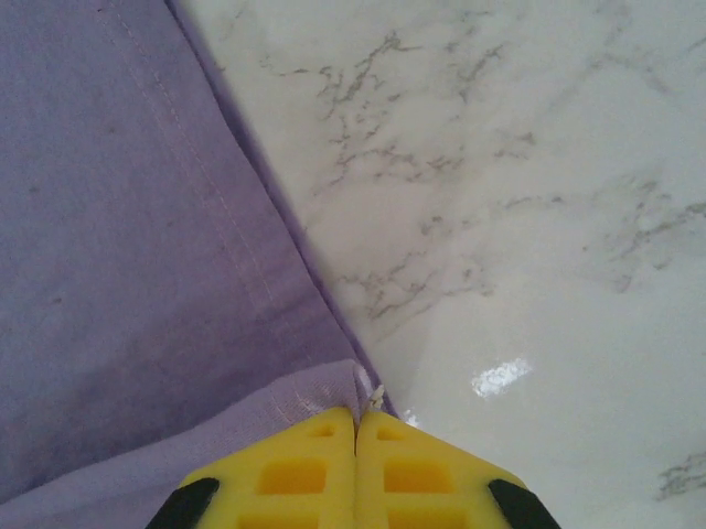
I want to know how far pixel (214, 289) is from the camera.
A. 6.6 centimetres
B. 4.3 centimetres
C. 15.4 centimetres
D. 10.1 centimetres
C.
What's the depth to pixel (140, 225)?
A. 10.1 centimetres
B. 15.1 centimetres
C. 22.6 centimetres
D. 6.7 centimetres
B.
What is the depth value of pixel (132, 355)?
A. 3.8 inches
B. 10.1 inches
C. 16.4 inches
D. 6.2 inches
D.
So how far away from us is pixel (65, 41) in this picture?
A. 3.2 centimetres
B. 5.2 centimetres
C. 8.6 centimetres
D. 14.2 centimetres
D.
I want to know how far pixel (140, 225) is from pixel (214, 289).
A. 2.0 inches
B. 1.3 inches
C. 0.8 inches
B.
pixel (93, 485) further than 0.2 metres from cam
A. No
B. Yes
A.
